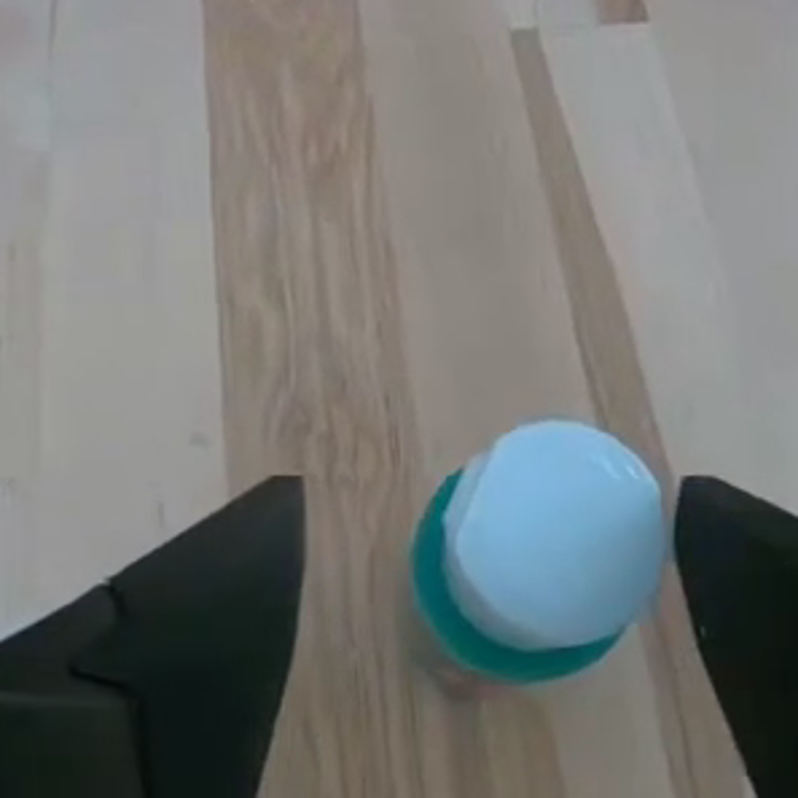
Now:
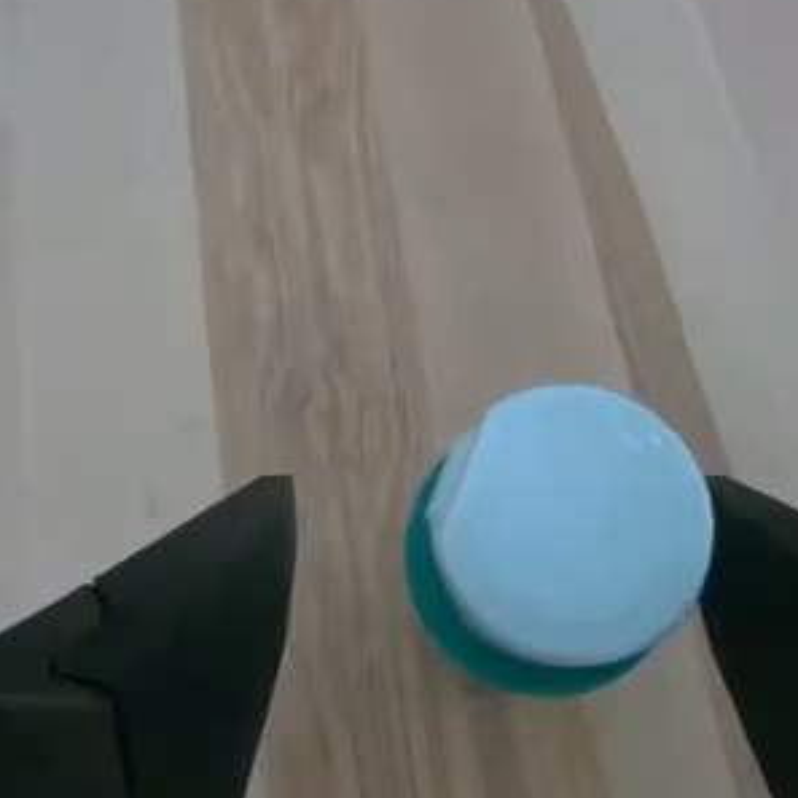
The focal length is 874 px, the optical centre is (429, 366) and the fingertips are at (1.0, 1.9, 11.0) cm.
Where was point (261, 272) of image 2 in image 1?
[271, 310]
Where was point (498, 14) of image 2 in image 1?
[493, 91]
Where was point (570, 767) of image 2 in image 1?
[531, 760]
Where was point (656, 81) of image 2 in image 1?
[631, 162]
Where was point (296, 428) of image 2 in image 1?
[297, 452]
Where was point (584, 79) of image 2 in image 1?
[567, 155]
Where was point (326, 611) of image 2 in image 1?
[318, 620]
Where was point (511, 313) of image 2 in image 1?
[495, 358]
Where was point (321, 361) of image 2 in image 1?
[321, 392]
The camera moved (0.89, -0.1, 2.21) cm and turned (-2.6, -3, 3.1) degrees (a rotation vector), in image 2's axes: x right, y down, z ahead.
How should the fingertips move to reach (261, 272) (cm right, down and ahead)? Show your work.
Same point in image 1: (271, 310)
Lens distortion: small
With the camera's turn undone = (271, 310) rotated by (2.6, 3, -3.1) degrees = (314, 278)
Disparity in x = 314 − 261 = 53 px
Pixels from centre = 314 − 429 = -115 px
Depth = (focal length × move right − pixels from centre × move ahead) ÷ disparity = (874 × 0.89 − (-115) × 2.21) ÷ 53 = (777.86 − (-254.15)) ÷ 53 = 1032.01 ÷ 53 = 19.5 cm
Right of the camera = (x − centre x) × depth ÷ focal length = (261 − 429) × 19.5 ÷ 874 = -3.7 cm
Down from the camera = (y − centre y) × depth ÷ focal length = (272 − 366) × 19.5 ÷ 874 = -2.1 cm
From the fingertips = (right, down, depth) − fingertips = (-3.7, -2.1, 19.5) − (1.0, 1.9, 11.0) = (-4.7, -4.0, 8.5) cm
Would closing now pinch that exact spot? no
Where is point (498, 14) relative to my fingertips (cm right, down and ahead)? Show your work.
Same point in image 1: (493, 91)
Lens distortion: small
With the camera's turn undone = (493, 91) rotated by (2.6, 3, -3.1) degrees = (524, 41)
Disparity in y = 41 − 14 = 27 px
Pixels from centre = 41 − 366 = -325 px
Depth = (focal length × move down − pixels from centre × move ahead) ÷ disparity = (874 × (-0.1) − (-325) × 2.21) ÷ 27 = (-87.4 − (-718.25)) ÷ 27 = 630.85 ÷ 27 = 23.4 cm
Right of the camera = (x − centre x) × depth ÷ focal length = (498 − 429) × 23.4 ÷ 874 = 1.8 cm
Down from the camera = (y − centre y) × depth ÷ focal length = (14 − 366) × 23.4 ÷ 874 = -9.4 cm
From the fingertips = (right, down, depth) − fingertips = (1.8, -9.4, 23.4) − (1.0, 1.9, 11.0) = (0.8, -11.3, 12.4) cm
Would closing now pinch that exact spot? no
